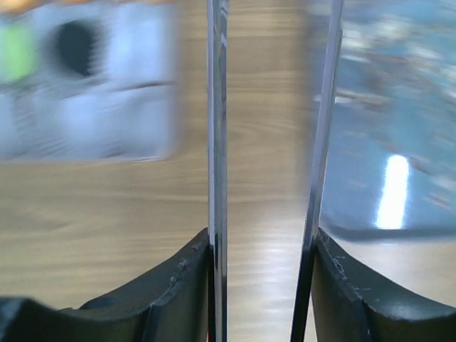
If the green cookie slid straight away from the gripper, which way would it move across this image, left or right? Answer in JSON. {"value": "left"}
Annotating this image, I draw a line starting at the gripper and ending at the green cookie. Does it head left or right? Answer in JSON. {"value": "left"}
